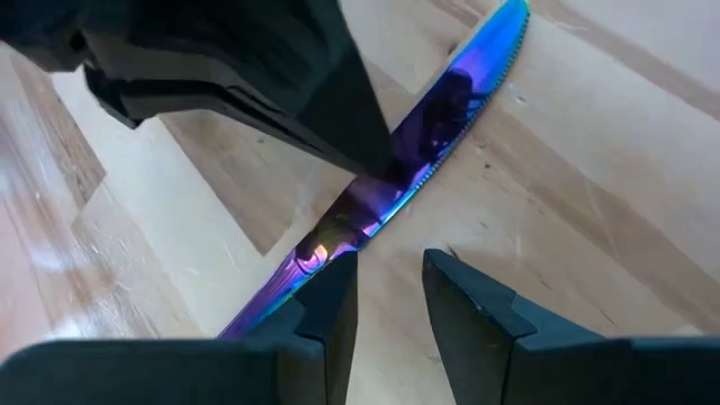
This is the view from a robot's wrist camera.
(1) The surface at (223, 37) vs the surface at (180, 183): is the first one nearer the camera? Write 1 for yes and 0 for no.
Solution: 1
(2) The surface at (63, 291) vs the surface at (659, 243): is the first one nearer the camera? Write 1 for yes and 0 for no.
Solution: 0
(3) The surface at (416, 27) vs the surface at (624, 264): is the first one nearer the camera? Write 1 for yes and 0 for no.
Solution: 0
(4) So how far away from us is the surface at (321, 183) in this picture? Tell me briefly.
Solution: That's 14.5 cm.
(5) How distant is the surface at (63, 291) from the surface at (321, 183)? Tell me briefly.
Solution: I'd say 17.3 cm.
